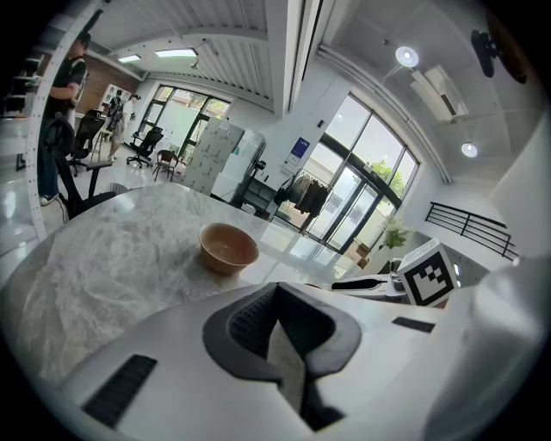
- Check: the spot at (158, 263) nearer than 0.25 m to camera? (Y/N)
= Y
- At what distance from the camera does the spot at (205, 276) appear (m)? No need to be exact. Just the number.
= 0.2
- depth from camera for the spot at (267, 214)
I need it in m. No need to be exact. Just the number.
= 3.3
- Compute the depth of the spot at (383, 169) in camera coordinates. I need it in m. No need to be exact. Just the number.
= 3.3
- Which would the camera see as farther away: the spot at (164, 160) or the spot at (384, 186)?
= spot at (384, 186)
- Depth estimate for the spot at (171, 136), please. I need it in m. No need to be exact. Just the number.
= 2.7
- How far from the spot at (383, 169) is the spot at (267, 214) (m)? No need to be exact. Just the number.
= 3.9
